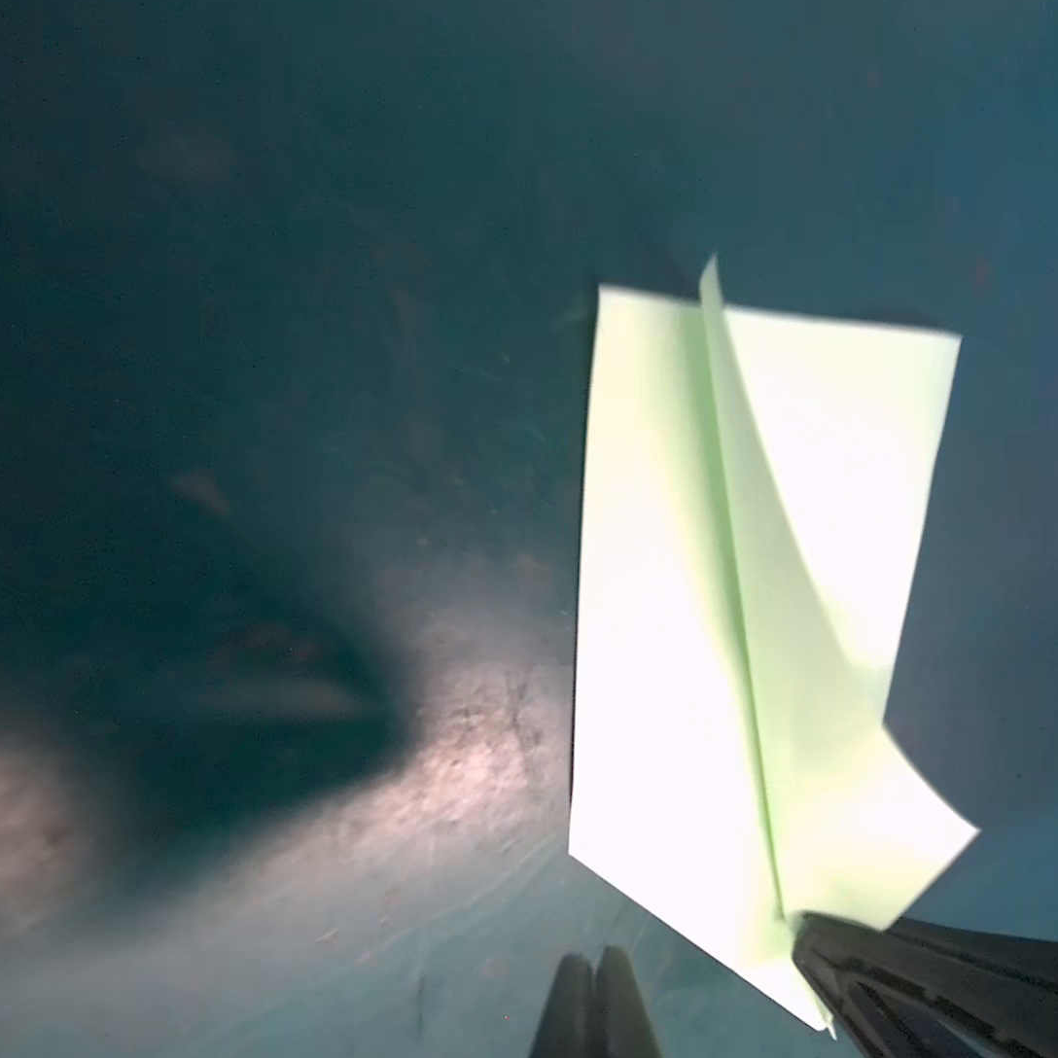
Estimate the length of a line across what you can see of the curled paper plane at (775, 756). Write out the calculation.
True size ≈ 17.0 cm
Edges: (766, 994), (792, 315)
Apparent size = √((792 − 766)² + (994 − 315)²) = 679 px
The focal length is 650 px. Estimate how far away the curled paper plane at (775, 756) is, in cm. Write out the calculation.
Depth = focal length × true size / apparent size = 650 × 17.0 / 679 = 16.3 cm
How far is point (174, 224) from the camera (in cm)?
8.3
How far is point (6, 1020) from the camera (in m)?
0.10
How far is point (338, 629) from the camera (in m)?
0.11
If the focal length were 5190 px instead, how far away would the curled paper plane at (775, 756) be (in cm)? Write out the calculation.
Depth = focal length × true size / apparent size = 5190 × 17.0 / 679 = 129.9 cm
